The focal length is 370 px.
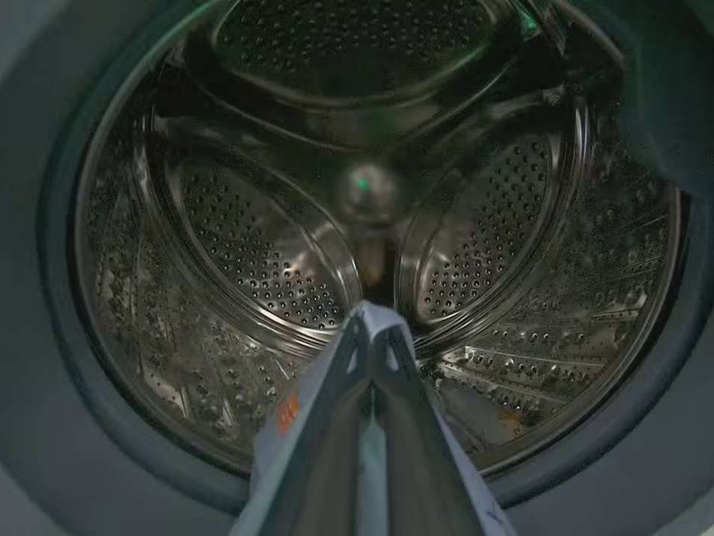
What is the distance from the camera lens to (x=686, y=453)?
0.161 metres

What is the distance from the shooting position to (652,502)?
0.561ft

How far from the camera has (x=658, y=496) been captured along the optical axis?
16.9 cm

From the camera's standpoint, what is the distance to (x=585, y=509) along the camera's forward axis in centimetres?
19.7

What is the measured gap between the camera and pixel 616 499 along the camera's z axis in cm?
18.8
